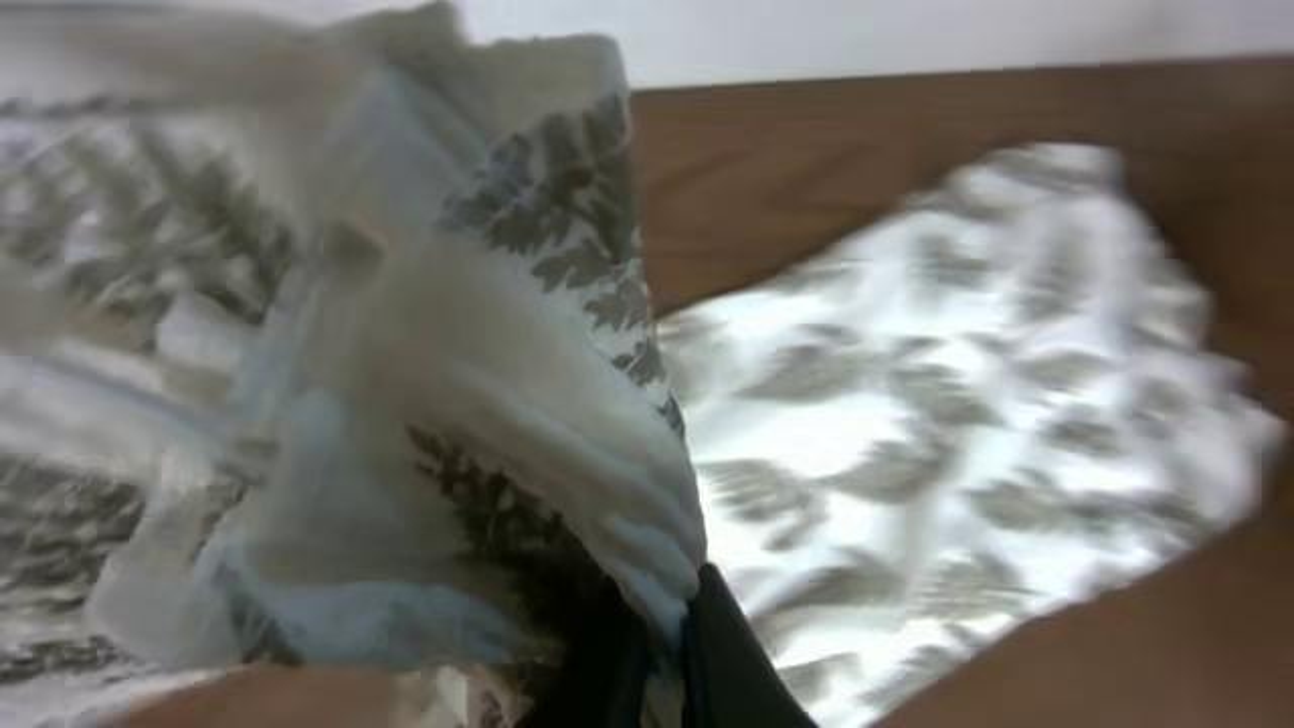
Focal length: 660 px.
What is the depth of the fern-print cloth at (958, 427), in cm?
43.8
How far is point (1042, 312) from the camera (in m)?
0.490
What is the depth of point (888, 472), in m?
0.424
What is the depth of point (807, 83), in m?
0.534
